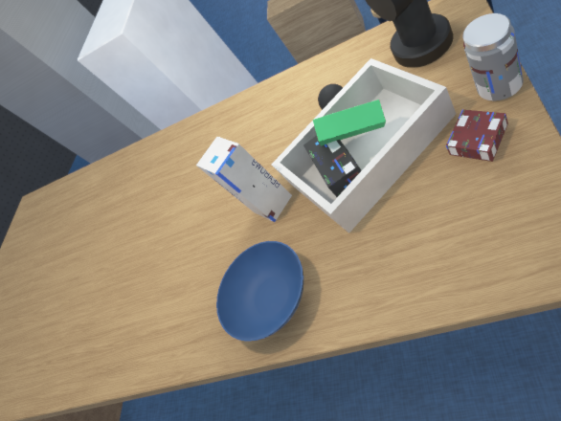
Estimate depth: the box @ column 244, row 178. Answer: 80.9cm
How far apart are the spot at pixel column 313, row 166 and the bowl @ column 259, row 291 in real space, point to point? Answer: 27.8cm
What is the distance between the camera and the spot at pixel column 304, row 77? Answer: 108.3cm
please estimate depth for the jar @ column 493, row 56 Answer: 65.9cm
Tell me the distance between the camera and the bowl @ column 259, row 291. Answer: 83.0cm
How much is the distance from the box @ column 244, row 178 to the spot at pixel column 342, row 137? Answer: 19.6cm
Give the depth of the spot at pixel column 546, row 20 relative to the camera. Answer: 171.8cm
